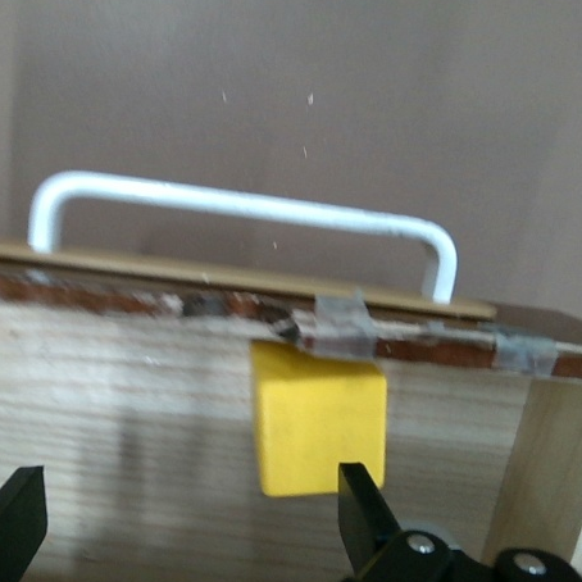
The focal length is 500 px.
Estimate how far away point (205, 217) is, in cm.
33.3
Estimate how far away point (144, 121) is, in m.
0.32
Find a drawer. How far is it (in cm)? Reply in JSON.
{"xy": [187, 514], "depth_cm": 24.8}
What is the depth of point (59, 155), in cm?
32.2
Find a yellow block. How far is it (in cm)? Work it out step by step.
Position in the image: (315, 418)
Endpoints: (254, 419), (386, 419)
Apparent span = 386 - 254 = 132 px
True span ≈ 4.9 cm
Depth = focal length × true span / apparent span = 500 × 4.9 / 132 = 18.6 cm
